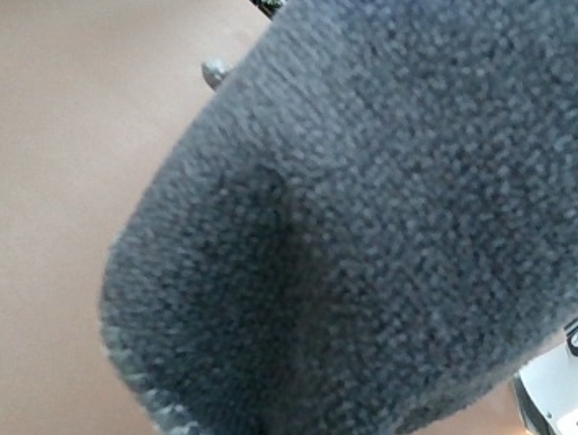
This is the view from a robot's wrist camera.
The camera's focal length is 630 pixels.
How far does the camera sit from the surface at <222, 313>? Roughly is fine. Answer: approximately 11 cm
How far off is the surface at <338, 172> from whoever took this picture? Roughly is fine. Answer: approximately 10 cm
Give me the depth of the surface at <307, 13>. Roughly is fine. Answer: approximately 10 cm
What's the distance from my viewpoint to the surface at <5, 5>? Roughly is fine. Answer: approximately 68 cm
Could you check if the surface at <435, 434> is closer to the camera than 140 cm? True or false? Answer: true
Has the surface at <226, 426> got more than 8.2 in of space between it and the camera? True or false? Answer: false
